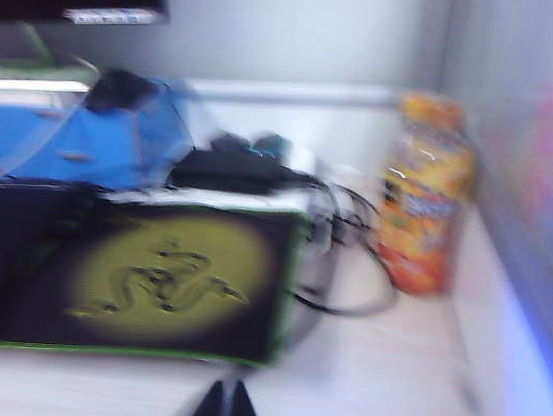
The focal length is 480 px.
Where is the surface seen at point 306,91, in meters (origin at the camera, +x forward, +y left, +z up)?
(0.767, -0.048, 0.187)

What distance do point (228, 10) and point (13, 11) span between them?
30.4 cm

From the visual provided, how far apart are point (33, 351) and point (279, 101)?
1.634 feet

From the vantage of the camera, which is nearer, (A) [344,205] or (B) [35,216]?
(B) [35,216]

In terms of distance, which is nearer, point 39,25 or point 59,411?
point 59,411

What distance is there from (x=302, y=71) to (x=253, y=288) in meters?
0.43

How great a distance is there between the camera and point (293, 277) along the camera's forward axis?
19.38 inches

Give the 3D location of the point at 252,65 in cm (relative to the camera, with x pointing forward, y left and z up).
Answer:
(77.6, 4.0, 23.2)

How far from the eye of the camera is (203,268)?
1.668 ft

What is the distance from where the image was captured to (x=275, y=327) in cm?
43.3

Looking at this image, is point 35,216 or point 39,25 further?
point 39,25

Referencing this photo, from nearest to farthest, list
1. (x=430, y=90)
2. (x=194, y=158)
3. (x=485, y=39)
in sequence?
1. (x=485, y=39)
2. (x=194, y=158)
3. (x=430, y=90)

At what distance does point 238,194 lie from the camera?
2.119 ft

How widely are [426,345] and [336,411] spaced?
12.7 centimetres

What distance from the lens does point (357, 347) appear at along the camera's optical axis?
1.635ft

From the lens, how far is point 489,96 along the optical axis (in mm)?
514

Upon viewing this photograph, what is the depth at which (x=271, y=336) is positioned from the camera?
42.4 centimetres

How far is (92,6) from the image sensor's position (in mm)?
643

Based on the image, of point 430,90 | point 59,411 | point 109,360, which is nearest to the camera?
point 59,411

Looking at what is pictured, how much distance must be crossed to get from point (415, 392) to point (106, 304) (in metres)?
0.30

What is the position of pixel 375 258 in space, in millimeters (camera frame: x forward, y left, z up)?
(630, -130, -66)

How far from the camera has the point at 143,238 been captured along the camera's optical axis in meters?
0.56

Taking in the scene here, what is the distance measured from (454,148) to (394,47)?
0.33 m
